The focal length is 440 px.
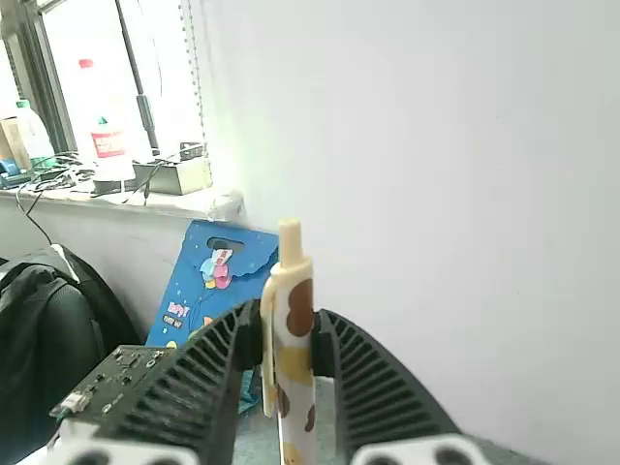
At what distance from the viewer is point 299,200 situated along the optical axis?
1.796 ft

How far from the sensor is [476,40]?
0.374 m

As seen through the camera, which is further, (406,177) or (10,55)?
(10,55)

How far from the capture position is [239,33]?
1.704ft

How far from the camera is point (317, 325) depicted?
0.121 meters

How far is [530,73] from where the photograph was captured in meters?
0.356

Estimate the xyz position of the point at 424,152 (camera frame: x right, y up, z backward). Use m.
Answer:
(0.103, 0.079, -0.431)

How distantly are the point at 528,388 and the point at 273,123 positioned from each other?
40.8 centimetres

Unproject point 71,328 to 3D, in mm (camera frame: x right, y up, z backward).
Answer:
(-402, -155, -709)

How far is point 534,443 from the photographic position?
1.551 feet

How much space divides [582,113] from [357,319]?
1.106 ft

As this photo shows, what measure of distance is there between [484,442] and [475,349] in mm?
112

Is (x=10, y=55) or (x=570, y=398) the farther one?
(x=10, y=55)

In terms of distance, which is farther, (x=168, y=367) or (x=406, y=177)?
(x=406, y=177)

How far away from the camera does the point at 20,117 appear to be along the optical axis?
40.16 inches

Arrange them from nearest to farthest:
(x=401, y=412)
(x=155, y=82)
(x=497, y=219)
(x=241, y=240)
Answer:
(x=401, y=412) → (x=497, y=219) → (x=241, y=240) → (x=155, y=82)

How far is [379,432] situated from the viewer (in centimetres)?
8.1

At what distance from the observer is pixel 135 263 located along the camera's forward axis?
823mm

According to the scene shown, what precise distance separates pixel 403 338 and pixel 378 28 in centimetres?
34.5

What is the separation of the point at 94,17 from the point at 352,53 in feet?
2.127

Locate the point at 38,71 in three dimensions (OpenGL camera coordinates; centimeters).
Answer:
(-64.8, 37.2, -100.3)

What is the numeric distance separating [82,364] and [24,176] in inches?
22.56

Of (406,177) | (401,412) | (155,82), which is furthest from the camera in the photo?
(155,82)
